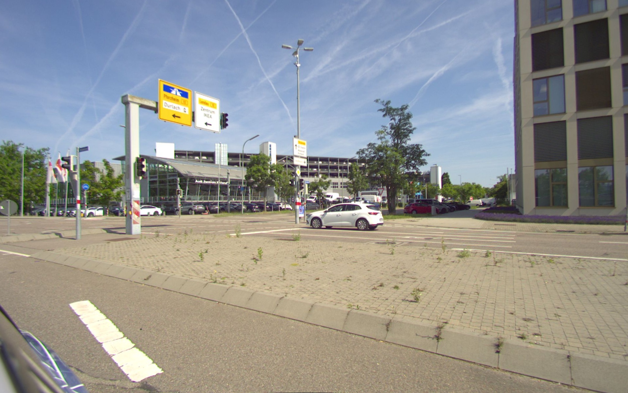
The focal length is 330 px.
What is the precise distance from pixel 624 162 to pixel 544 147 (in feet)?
15.8

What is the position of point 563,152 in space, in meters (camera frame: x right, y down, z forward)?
(19.38, -3.18, 24.88)

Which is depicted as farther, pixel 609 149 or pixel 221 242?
pixel 609 149

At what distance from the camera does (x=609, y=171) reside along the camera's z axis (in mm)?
23747

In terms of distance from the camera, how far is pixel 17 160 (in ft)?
182

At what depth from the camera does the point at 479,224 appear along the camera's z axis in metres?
22.3

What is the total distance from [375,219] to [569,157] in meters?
18.7

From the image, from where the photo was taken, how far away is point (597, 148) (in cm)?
2388

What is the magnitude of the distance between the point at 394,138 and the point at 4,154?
64.8 metres

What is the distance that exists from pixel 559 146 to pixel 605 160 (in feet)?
9.43

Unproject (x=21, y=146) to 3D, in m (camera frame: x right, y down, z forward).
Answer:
(-52.79, -8.76, 59.84)

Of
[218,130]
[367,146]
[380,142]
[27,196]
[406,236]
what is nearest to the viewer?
[406,236]

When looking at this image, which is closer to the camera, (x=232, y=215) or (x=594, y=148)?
(x=594, y=148)

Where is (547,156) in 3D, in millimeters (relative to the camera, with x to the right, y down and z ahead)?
(18583, -2968, 25403)

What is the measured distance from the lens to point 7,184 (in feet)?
162

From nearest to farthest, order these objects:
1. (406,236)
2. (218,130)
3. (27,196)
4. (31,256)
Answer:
(31,256) → (406,236) → (218,130) → (27,196)

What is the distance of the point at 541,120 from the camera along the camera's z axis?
1005 inches

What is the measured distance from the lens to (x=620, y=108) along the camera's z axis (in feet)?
75.9

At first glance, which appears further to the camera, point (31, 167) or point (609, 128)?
point (31, 167)

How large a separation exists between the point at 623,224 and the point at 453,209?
1097 inches

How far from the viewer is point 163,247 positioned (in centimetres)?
903

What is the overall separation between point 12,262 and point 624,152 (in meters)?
33.4

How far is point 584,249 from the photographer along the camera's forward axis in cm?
908
